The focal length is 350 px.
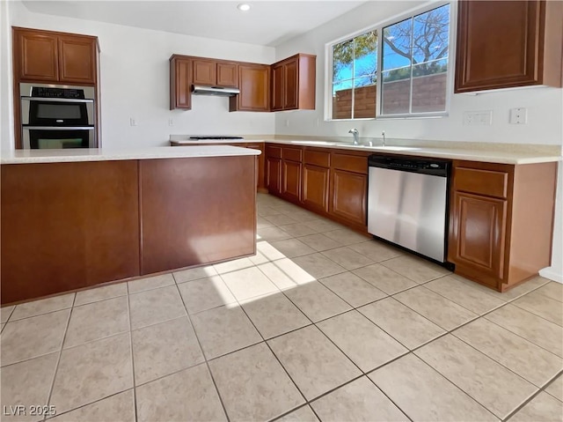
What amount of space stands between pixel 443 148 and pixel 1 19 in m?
4.52

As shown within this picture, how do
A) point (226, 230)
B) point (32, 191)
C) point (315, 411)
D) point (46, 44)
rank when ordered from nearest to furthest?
1. point (315, 411)
2. point (32, 191)
3. point (226, 230)
4. point (46, 44)

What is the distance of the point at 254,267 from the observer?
2699 mm

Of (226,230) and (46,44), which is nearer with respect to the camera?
(226,230)

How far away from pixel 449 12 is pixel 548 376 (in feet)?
9.88

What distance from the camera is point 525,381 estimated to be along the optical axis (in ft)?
4.85

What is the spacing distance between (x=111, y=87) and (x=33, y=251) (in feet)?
11.8

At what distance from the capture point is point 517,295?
226 cm

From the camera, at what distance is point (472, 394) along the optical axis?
1.40 m

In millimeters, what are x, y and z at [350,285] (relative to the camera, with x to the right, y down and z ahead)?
(470, 509, 2383)

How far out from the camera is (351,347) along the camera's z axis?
1.70 meters

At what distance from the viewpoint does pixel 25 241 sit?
2.08 metres

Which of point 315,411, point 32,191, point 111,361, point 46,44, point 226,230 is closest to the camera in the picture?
point 315,411

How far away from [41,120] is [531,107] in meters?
4.86

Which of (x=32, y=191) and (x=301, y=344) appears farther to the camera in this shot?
(x=32, y=191)

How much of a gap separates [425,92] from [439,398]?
9.61ft

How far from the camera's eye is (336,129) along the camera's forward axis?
4746 millimetres

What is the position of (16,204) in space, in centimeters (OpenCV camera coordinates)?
(-154, -4, 203)

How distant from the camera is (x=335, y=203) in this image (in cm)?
392

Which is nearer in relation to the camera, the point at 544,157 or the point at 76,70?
the point at 544,157

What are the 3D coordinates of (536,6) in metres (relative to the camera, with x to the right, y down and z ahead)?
(1.56, -1.25, 2.14)

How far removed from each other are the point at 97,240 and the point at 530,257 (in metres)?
2.91

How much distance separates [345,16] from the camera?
4.44 meters
